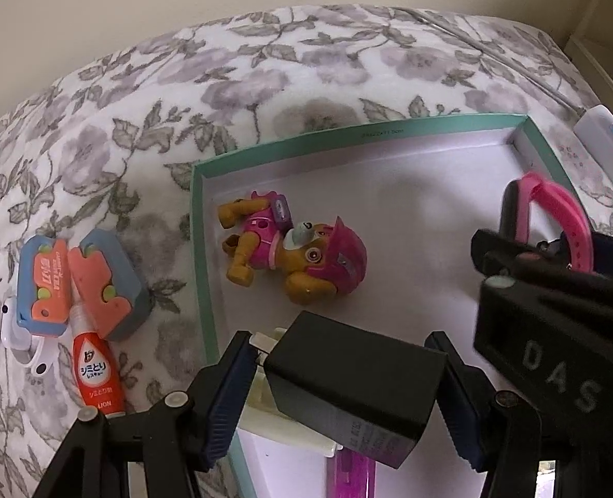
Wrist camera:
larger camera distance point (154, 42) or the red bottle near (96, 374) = point (154, 42)
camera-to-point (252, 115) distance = 22.1 centimeters
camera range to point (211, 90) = 23.7 centimeters
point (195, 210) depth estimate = 16.4 centimeters
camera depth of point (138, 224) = 19.5 centimeters
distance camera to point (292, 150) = 18.0 centimeters
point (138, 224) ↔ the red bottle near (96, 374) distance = 10.1 centimeters
